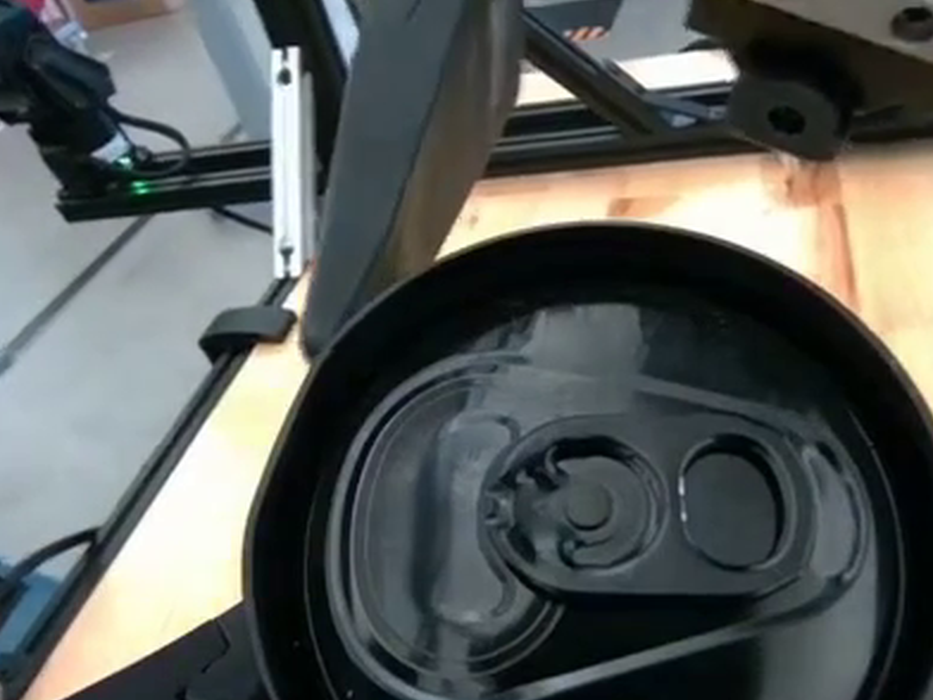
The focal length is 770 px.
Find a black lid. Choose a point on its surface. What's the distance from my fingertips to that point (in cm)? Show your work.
Where the fingertips would meet: at (604, 553), depth ≈ 10.9 cm
Black lid: at (600, 591), depth ≈ 5.5 cm
Forward = object depth - fingertip depth = 5.5 - 10.9 = -5.4 cm
Right of the fingertips ≈ -0.5 cm
Down from the fingertips ≈ -0.6 cm
Total distance = √(forward² + right² + down²) = √((-5.4)² + (-0.5)² + (-0.6)²) = 5.5 cm
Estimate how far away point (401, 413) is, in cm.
6.5
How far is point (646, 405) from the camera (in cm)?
6.3
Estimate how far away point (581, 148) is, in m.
0.52
